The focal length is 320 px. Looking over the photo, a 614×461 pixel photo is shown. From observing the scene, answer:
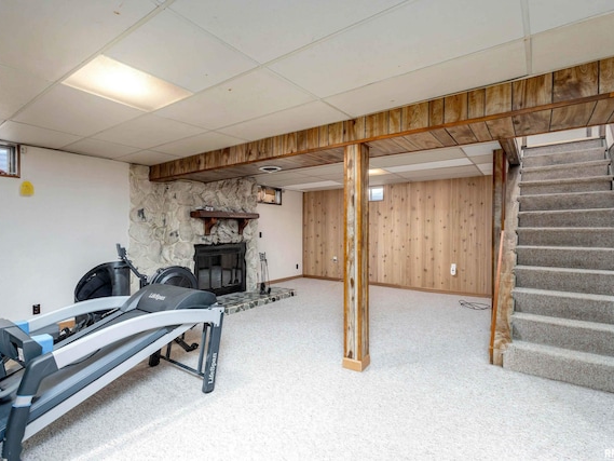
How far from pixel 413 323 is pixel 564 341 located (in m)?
1.63

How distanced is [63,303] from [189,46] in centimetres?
361

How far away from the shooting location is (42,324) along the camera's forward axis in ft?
7.66

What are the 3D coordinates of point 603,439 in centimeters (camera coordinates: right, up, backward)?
(168, -119, -191)

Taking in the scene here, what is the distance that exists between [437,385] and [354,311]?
0.82m

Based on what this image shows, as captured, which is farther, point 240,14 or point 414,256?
point 414,256

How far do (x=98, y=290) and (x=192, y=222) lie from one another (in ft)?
6.12

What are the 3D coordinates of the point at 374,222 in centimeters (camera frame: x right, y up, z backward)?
(141, 16, -682)

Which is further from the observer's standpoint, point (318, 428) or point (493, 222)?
point (493, 222)

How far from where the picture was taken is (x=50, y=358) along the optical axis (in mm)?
1589

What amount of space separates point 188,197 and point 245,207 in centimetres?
117

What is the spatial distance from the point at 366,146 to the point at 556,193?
2803 millimetres

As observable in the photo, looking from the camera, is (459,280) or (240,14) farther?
(459,280)

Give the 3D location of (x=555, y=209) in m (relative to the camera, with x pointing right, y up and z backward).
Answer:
(2.98, 0.25, -4.01)

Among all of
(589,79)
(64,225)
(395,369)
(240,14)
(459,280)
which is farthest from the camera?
(459,280)

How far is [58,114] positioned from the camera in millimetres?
2505

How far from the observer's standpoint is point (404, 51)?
1.71 metres

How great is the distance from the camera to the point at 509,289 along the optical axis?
10.2ft

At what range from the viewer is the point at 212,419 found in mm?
2053

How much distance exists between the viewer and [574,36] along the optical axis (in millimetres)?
1598

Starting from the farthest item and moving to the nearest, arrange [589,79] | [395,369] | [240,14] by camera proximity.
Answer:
[395,369]
[589,79]
[240,14]

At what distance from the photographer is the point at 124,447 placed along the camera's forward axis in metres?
1.77

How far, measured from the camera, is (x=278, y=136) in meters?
3.18
